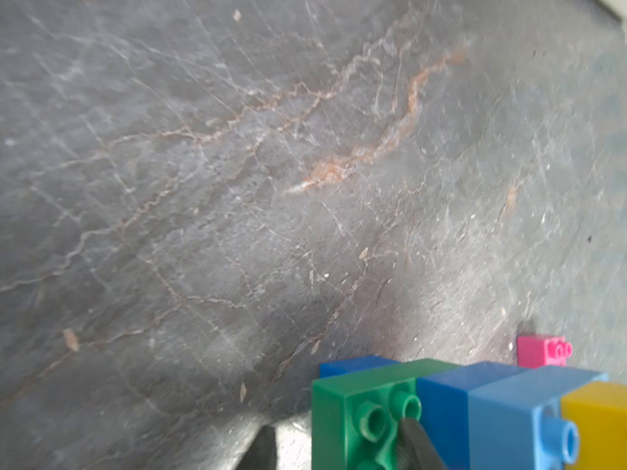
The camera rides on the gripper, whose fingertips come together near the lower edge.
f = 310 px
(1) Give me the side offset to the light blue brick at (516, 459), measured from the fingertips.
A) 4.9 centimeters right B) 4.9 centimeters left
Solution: A
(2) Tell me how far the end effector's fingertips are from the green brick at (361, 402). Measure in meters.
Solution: 0.015 meters.
